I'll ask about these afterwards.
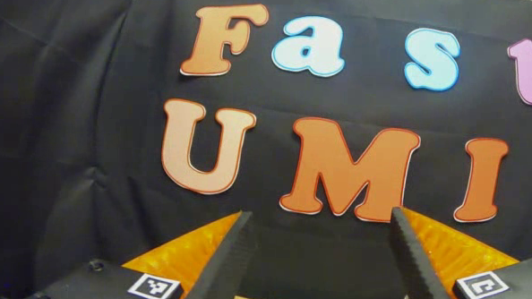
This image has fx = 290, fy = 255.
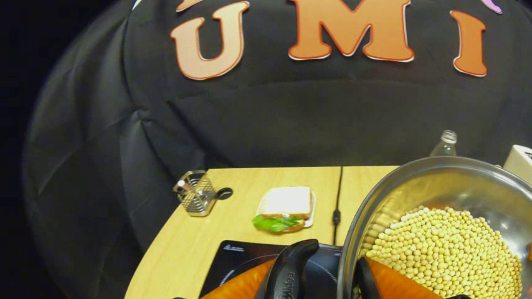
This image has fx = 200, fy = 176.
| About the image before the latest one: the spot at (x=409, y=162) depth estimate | 60.2 cm. |
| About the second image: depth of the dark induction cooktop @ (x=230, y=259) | 30.9 cm. |
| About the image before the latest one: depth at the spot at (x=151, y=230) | 81.6 cm. |
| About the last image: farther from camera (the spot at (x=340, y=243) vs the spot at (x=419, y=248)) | The spot at (x=340, y=243). |
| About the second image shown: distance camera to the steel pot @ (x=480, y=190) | 12.4 cm. |
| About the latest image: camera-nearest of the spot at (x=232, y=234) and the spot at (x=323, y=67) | The spot at (x=232, y=234). |
